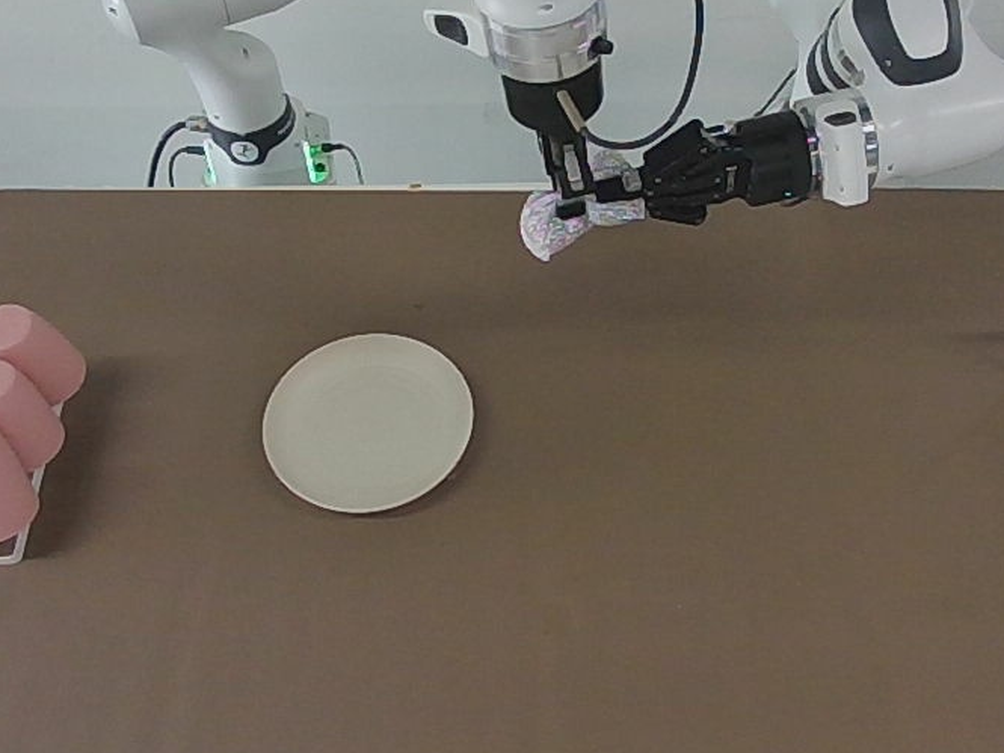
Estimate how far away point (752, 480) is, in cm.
99.6
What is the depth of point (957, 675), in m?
0.88
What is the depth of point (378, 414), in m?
1.02
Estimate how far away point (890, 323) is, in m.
1.12
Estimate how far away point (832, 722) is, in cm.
85.1
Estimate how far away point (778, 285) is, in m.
1.16
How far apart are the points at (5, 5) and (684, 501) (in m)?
1.54
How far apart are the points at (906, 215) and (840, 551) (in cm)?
50.7
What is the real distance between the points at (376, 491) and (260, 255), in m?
0.38
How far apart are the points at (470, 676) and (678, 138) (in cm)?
52.1
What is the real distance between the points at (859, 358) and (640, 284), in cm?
27.4
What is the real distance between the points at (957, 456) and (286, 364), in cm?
75.8
